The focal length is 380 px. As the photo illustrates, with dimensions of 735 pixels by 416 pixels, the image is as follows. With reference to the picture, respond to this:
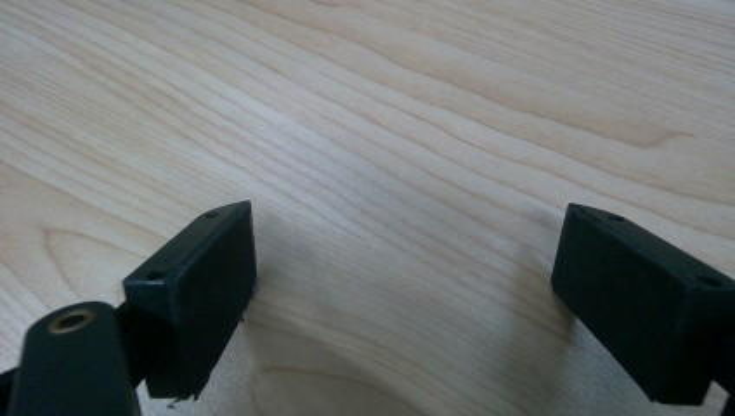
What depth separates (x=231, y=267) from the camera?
0.08 meters

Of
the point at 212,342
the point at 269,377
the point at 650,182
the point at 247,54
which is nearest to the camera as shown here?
the point at 212,342

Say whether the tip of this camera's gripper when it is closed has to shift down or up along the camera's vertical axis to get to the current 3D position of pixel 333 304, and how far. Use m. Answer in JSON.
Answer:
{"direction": "down", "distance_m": 0.019}

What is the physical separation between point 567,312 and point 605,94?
3.22 inches

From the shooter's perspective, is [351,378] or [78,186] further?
[78,186]

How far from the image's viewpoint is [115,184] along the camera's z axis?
0.12 meters

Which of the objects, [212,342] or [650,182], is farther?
[650,182]

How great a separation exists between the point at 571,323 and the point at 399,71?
0.10 metres

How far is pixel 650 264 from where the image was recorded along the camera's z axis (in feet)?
0.21

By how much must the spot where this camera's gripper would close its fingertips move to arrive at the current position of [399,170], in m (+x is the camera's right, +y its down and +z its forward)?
(0.001, -0.018, 0.006)

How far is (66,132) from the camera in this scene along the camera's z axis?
0.420 feet

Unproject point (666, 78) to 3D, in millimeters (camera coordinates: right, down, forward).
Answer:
(108, -47, 135)

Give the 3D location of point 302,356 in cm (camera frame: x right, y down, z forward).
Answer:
(-1.6, 3.7, 9.5)

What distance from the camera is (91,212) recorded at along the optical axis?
0.367 feet

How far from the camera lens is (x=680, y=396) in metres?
0.06

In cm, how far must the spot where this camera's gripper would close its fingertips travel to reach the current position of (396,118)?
4.0

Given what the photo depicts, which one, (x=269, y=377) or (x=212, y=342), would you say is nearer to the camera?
(x=212, y=342)

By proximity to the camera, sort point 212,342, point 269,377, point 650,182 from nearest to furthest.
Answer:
1. point 212,342
2. point 269,377
3. point 650,182

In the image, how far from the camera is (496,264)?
0.342 ft

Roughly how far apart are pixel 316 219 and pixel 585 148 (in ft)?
0.29

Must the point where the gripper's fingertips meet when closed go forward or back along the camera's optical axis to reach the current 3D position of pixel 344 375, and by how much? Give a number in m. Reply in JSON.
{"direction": "back", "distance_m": 0.020}

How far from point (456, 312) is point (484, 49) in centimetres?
10.1

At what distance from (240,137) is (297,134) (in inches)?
0.76

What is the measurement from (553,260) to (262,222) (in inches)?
3.31

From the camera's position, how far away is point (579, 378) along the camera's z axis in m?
0.09

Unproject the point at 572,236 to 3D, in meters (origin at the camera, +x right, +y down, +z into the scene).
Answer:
(0.046, 0.006, 0.083)

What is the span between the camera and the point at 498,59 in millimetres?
140
